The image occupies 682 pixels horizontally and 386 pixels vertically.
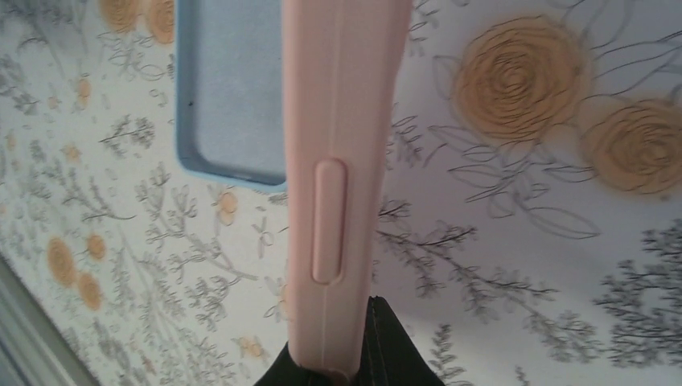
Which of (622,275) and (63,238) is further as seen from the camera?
(63,238)

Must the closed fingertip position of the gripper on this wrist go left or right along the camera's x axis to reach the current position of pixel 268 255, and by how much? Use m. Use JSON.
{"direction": "left", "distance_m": 0.039}

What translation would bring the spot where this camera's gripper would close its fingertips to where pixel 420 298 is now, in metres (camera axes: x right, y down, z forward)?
(0.029, 0.007, 0.043)

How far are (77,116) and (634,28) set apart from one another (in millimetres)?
293

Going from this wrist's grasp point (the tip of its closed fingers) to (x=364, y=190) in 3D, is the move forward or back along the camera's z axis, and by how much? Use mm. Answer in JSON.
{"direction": "back", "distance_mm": 49}

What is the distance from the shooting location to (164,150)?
0.20 m

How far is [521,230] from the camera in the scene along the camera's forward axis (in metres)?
0.12

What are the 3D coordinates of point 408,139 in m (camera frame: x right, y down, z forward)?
(0.025, -0.022, 0.131)

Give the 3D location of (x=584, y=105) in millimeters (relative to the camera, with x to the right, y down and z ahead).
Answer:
(74, -28, 105)

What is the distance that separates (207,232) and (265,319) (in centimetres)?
5.7

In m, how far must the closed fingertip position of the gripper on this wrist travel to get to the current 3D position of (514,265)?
0.06

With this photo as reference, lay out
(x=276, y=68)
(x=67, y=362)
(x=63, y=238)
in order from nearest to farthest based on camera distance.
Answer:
(x=276, y=68) → (x=63, y=238) → (x=67, y=362)

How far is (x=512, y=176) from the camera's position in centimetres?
11.7

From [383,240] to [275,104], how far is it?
77 millimetres

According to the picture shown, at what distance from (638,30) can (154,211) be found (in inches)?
9.12

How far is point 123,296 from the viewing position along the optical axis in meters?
0.23

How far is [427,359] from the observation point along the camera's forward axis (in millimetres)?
140

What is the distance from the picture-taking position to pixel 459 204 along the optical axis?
12.6cm

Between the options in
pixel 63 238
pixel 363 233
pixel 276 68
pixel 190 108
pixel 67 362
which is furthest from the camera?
pixel 67 362

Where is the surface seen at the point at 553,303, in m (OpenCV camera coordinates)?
(0.072, 0.037, 0.117)

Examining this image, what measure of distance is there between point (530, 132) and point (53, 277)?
0.35 metres

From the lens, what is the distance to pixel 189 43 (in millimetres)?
170

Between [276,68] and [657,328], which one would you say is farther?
[276,68]

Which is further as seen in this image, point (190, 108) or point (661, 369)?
point (190, 108)

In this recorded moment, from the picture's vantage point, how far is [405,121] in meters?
0.13

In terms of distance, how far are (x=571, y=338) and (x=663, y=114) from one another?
0.07 m

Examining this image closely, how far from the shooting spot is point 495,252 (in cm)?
12.3
